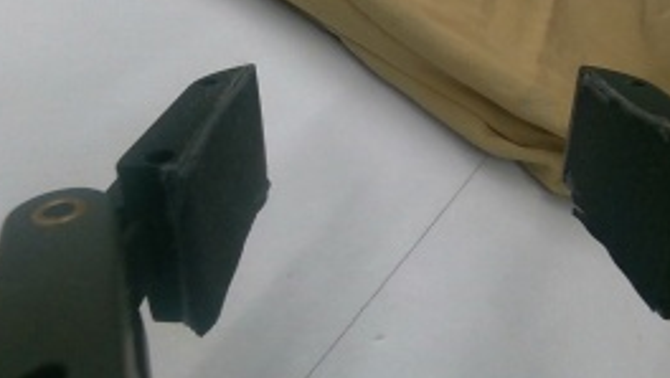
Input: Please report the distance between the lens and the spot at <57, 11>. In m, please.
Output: 0.187 m or so.
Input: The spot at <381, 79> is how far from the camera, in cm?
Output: Maybe 20.0 cm.
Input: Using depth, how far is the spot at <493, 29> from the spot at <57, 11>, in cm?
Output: Close to 15.7 cm.
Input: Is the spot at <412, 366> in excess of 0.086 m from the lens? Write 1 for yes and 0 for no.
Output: 1
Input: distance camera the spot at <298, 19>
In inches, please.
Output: Approximately 8.1 in.
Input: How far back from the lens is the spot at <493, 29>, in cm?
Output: Roughly 21.1 cm from the viewpoint.
